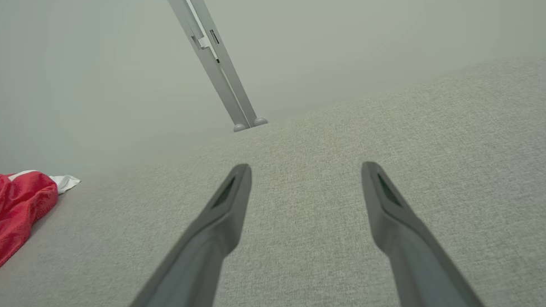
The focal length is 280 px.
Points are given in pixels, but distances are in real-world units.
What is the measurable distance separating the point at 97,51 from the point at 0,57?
26.6cm

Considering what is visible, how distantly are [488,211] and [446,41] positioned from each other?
655 mm

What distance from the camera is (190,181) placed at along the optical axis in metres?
0.386

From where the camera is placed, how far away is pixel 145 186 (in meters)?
0.425

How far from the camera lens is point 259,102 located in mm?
800

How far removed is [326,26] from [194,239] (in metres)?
0.706

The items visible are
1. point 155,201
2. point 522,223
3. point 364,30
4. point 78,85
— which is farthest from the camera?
point 78,85

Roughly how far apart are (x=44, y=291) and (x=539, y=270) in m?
0.460

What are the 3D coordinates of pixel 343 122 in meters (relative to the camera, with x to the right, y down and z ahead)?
(0.098, -0.043, 0.375)

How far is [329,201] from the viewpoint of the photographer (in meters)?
0.260

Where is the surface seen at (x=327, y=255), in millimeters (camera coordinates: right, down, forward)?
(43, 82, 217)

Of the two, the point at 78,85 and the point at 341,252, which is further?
the point at 78,85

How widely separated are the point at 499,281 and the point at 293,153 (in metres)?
0.236

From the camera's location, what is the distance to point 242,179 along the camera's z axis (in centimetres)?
9.9

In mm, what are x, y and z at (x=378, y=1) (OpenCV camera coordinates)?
(254, -369, 634)

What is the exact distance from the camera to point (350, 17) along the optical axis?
65.7cm

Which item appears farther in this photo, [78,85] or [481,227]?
[78,85]

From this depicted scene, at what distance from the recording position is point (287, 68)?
0.739 meters

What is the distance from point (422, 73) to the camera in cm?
72.2

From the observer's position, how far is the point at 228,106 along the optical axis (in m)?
0.810

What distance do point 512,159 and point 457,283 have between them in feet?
0.781

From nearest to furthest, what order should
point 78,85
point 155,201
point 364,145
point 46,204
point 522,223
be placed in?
point 522,223 → point 364,145 → point 155,201 → point 46,204 → point 78,85

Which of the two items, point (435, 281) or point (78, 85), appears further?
point (78, 85)
